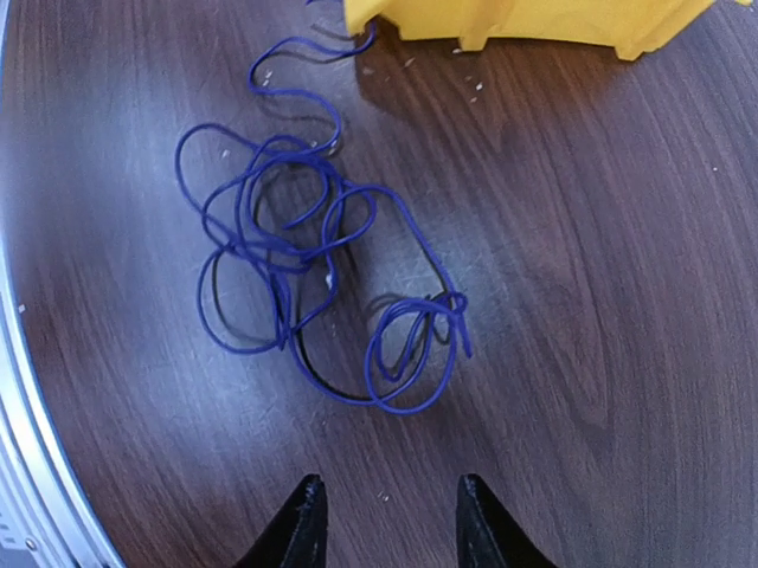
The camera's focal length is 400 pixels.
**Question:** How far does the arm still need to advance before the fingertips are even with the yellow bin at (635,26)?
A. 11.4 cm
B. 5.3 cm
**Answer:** A

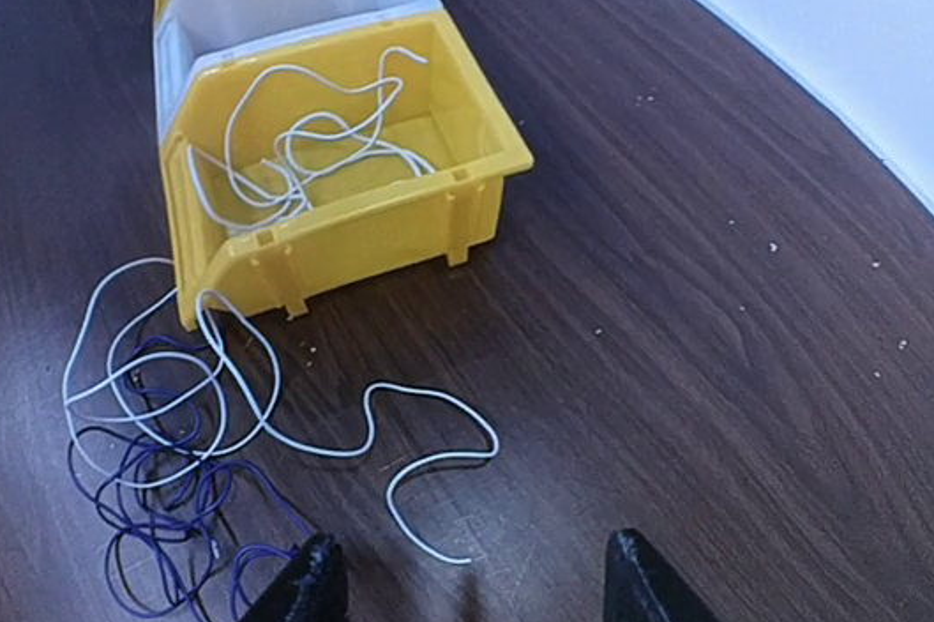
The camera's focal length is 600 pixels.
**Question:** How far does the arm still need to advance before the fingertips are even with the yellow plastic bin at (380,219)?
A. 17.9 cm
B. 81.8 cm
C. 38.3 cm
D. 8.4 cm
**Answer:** A

